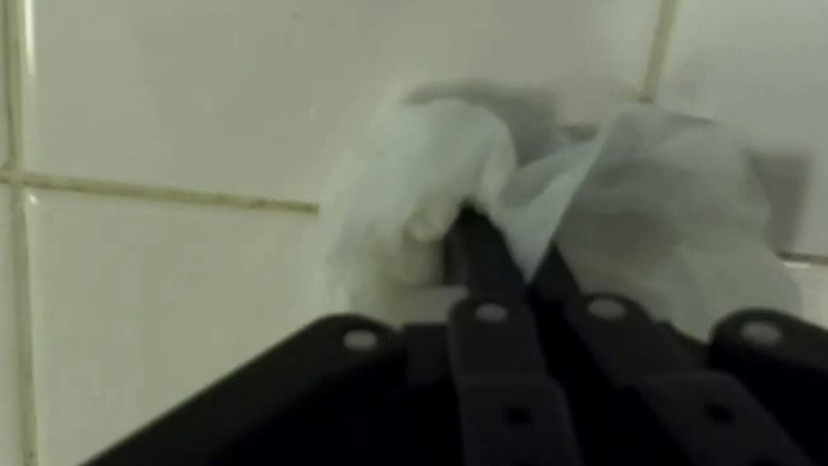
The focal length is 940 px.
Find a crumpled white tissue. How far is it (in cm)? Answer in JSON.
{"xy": [673, 197], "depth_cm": 16.6}
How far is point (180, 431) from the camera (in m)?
0.102
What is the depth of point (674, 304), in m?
0.165
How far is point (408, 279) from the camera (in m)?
0.166
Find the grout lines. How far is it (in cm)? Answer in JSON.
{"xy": [16, 177], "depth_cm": 17.5}
